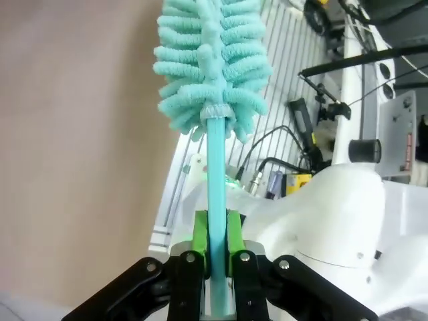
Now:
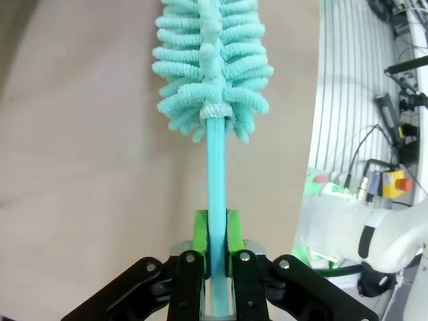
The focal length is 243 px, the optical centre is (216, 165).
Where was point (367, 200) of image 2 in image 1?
[266, 198]
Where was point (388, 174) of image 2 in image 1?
[293, 176]
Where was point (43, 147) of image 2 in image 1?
out of view
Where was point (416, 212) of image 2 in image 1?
[291, 201]
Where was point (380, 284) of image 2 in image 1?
hidden
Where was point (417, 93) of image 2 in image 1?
[338, 102]
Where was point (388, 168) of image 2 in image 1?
[296, 172]
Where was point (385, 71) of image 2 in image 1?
[299, 74]
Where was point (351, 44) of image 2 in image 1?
[272, 48]
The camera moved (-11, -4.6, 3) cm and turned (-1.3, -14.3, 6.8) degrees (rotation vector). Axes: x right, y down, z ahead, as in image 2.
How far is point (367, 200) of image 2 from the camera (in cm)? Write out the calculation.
In image 1: (266, 198)
Lens distortion: too large to triangulate
Estimated depth ≈ 58.6 cm
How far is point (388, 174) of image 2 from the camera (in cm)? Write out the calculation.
In image 1: (293, 176)
Lens distortion: too large to triangulate
Estimated depth ≈ 58.2 cm
